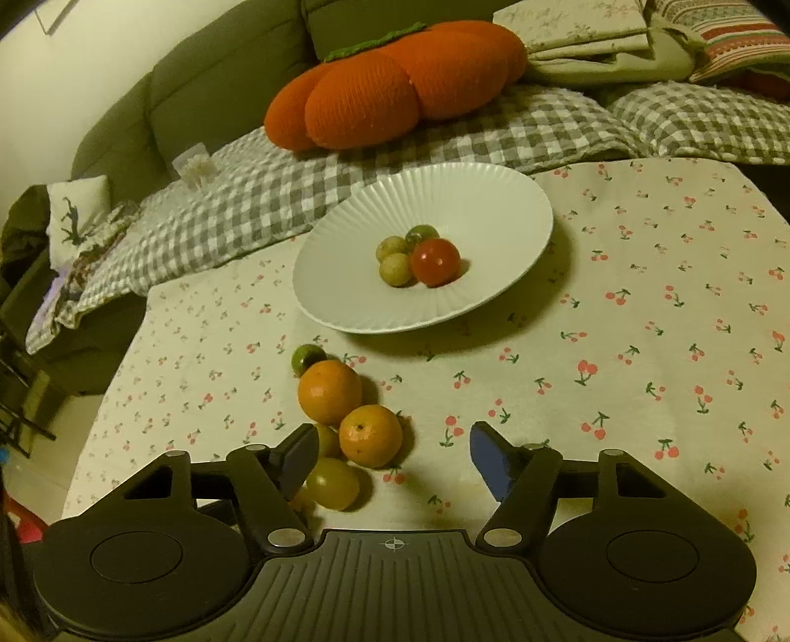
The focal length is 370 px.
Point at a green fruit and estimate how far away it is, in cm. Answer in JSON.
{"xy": [305, 355], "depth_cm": 24.6}
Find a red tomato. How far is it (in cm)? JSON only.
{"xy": [434, 261], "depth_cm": 25.5}
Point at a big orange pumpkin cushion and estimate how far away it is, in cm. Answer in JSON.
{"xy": [440, 72], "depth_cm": 29.5}
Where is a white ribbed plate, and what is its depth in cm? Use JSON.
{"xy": [492, 210], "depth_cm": 28.7}
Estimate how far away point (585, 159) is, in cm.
29.1
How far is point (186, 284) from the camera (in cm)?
45.2
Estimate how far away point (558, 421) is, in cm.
18.2
